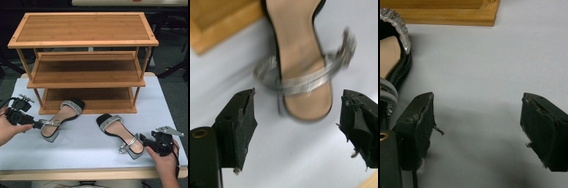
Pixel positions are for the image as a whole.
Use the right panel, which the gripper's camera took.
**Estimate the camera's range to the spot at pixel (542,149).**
Approximately 3.2 inches

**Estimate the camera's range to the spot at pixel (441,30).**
Approximately 8.1 inches

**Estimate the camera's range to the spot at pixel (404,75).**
Approximately 6.7 inches

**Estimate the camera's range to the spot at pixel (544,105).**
Approximately 3.3 inches

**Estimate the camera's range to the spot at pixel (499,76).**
Approximately 6.2 inches

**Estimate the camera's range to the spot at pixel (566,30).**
Approximately 7.3 inches

